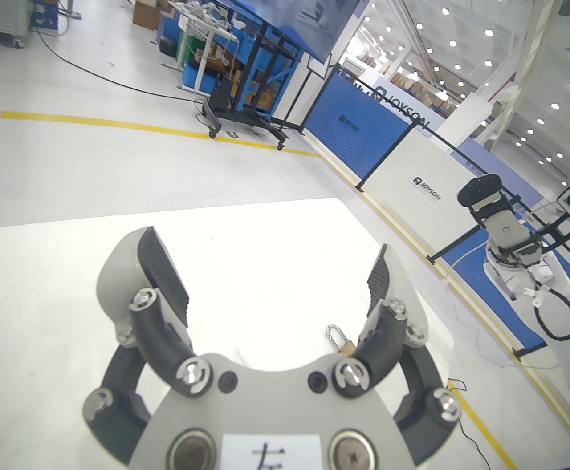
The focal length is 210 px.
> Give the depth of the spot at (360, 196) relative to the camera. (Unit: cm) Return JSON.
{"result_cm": 316.9}
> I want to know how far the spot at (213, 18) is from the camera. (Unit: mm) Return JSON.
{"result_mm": 2128}
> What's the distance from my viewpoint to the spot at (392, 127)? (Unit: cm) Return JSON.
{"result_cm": 280.0}
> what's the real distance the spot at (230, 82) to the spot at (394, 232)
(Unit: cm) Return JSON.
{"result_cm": 271.3}
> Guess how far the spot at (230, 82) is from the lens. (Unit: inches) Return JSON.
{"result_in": 78.3}
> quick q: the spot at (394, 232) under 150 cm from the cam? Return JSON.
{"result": false}
